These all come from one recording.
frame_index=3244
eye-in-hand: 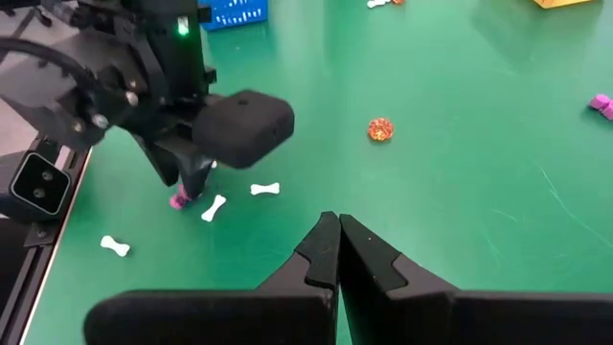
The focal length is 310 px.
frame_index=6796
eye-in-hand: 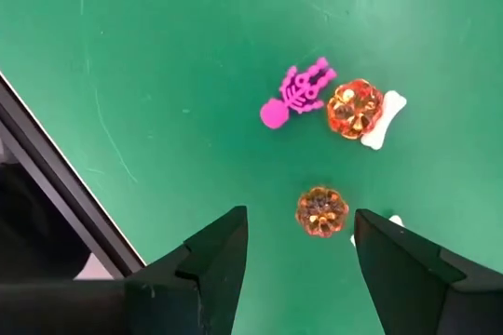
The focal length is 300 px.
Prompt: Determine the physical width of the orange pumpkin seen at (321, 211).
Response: 2.0 cm

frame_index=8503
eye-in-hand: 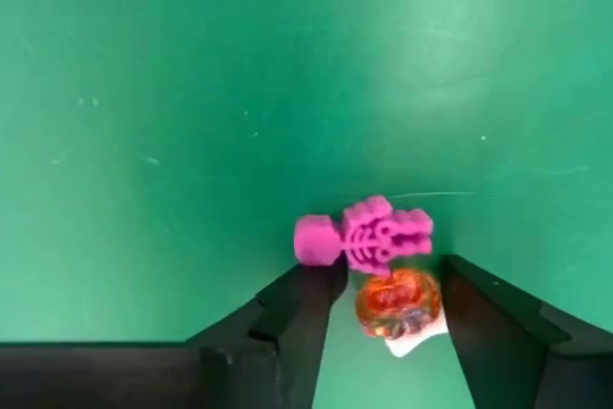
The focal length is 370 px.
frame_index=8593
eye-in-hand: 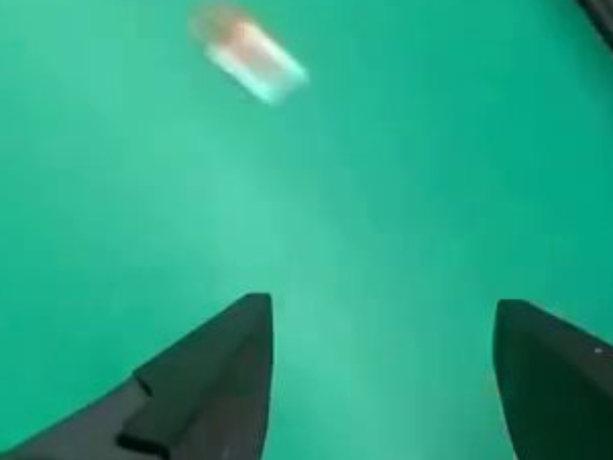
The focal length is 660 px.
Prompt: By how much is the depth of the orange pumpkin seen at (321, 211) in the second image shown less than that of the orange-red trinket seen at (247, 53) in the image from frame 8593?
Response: 15.8 cm

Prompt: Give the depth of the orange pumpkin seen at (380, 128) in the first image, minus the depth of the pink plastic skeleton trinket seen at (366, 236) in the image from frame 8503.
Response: 21.8 cm

